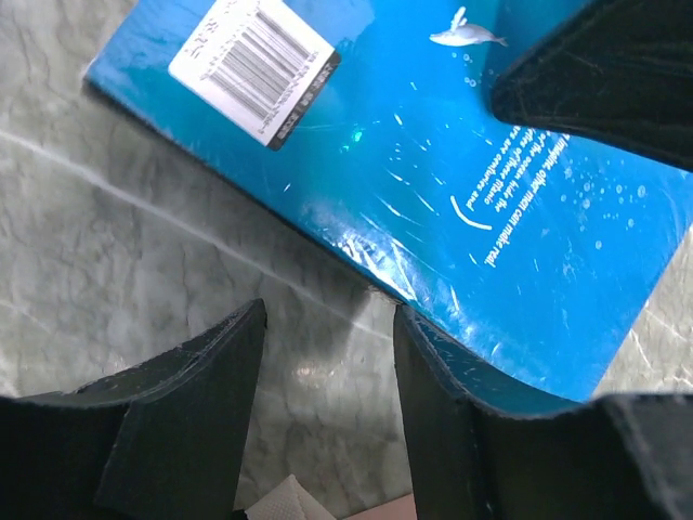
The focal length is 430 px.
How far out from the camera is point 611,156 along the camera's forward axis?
0.17m

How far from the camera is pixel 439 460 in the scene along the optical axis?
3.13 inches

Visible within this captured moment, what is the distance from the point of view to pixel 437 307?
0.512ft

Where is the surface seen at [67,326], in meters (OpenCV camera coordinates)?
(-0.088, 0.020, 0.133)

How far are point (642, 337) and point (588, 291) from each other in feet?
0.27

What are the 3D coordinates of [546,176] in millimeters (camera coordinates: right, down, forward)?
(76, -33, 160)

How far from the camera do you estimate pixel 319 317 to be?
16.2 cm

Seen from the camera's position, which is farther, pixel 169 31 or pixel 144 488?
pixel 169 31

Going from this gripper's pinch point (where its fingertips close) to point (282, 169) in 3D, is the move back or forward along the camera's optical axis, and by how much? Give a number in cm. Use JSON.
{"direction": "back", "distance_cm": 2.5}

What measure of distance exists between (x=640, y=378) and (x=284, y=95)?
240mm

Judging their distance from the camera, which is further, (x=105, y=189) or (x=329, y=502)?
(x=329, y=502)

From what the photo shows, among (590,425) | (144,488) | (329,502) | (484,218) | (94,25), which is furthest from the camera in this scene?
(329,502)

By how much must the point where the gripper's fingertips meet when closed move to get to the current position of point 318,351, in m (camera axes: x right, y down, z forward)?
(-0.004, 0.017, 0.015)

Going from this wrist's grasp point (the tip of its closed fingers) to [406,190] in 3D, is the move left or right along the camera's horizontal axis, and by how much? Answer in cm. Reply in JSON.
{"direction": "right", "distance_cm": 2.6}

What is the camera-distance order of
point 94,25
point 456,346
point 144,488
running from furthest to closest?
point 94,25, point 456,346, point 144,488

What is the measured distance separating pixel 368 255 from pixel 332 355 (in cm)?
4.8

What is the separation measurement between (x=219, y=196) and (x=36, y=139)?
5.4 centimetres

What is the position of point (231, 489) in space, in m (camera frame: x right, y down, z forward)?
(-0.030, 0.060, 0.111)

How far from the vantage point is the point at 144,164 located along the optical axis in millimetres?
134

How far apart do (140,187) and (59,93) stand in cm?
3.4

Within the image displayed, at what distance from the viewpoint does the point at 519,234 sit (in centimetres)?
16.1

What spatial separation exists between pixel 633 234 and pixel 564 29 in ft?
0.37

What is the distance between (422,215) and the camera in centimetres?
14.6

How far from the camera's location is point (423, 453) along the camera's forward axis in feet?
0.31

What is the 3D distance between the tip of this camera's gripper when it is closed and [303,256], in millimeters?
23

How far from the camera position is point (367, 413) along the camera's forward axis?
0.18 m
